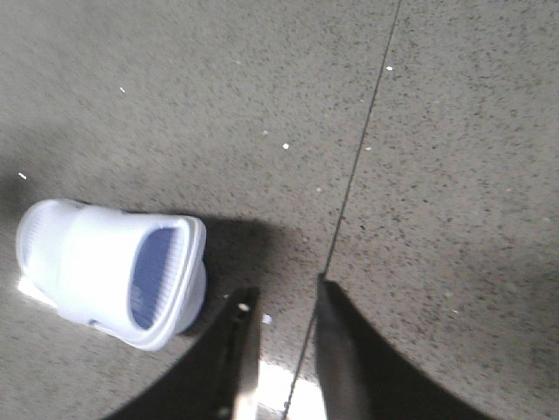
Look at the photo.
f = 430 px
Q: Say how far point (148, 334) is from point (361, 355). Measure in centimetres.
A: The 3D distance between point (148, 334) and point (361, 355) comes to 23.7 centimetres.
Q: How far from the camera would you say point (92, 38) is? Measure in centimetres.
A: The camera sees point (92, 38) at a depth of 58.3 centimetres.
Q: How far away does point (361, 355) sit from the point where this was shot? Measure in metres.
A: The depth of point (361, 355) is 0.093 metres.
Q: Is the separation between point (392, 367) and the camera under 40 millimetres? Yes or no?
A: No
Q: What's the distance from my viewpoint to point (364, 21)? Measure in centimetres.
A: From the lens, point (364, 21) is about 39.4 centimetres away.
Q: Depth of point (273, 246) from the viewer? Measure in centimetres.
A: Measured from the camera, point (273, 246) is 36.2 centimetres away.
